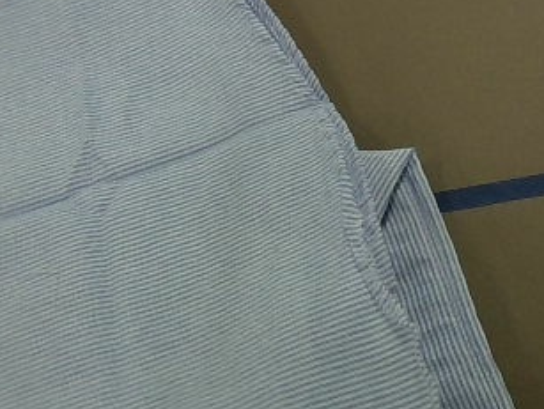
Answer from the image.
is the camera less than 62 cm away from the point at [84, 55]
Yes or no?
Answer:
Yes
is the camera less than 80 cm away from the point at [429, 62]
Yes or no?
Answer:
Yes
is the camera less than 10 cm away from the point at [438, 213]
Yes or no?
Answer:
No
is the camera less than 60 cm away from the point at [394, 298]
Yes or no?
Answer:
Yes
